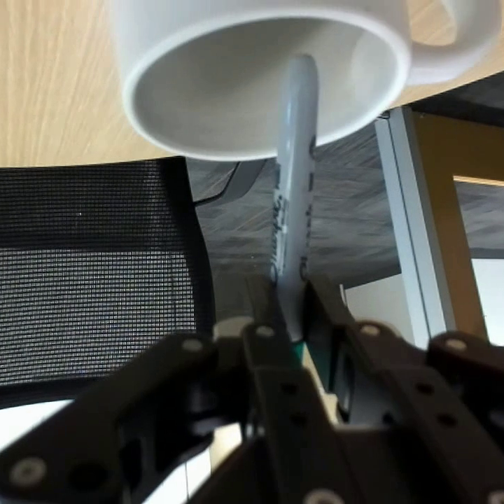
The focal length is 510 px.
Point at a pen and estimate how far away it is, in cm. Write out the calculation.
Position in the image: (297, 168)
Edge pixels: (273, 197), (312, 199)
Apparent size = sqrt((312 - 273)^2 + (199 - 197)^2) = 39 px
Real size ≈ 1.2 cm
Depth = focal length * real size / apparent size = 510 * 1.2 / 39 = 15.7 cm
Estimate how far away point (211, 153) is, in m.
0.199
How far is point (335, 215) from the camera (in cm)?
327.6
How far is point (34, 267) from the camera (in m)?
0.815
